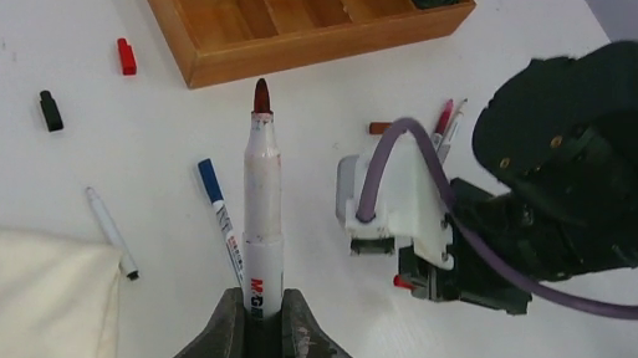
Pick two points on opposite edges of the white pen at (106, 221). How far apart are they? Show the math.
Physical size ≈ 8.4 cm
Endpoints: (89, 186), (135, 279)
Apparent size = √((135 - 89)² + (279 - 186)²) = 104 px
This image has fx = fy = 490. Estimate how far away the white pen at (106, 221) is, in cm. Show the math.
Depth = focal length × physical size / apparent size = 490 × 8.4 / 104 = 39.6 cm
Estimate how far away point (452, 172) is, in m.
0.508
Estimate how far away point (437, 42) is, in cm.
57.3
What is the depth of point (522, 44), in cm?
62.1
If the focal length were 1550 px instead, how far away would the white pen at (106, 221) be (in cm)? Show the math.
Depth = focal length × physical size / apparent size = 1550 × 8.4 / 104 = 125.2 cm
